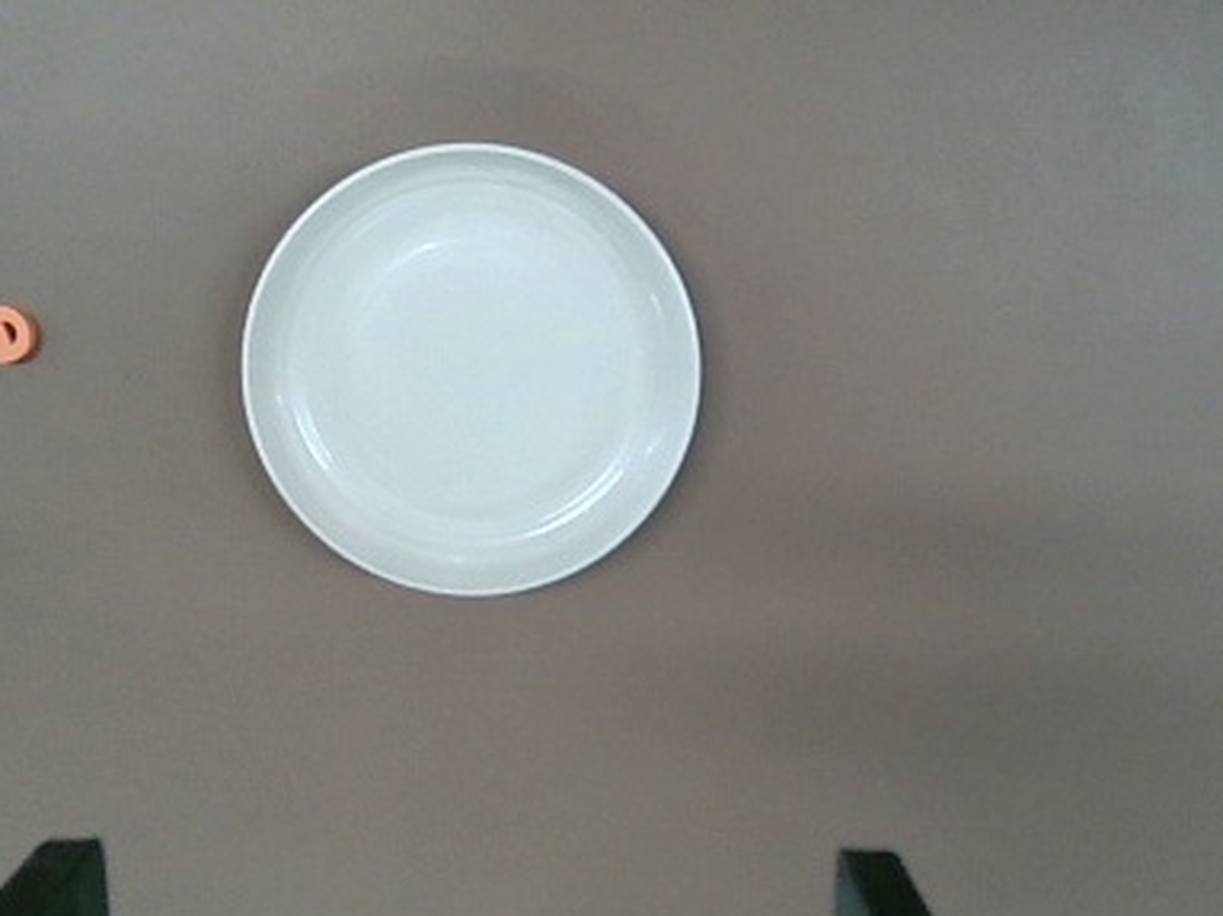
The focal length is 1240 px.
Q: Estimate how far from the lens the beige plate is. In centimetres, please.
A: 55.6 cm, roughly.
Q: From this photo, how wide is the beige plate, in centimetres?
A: About 19.9 cm.
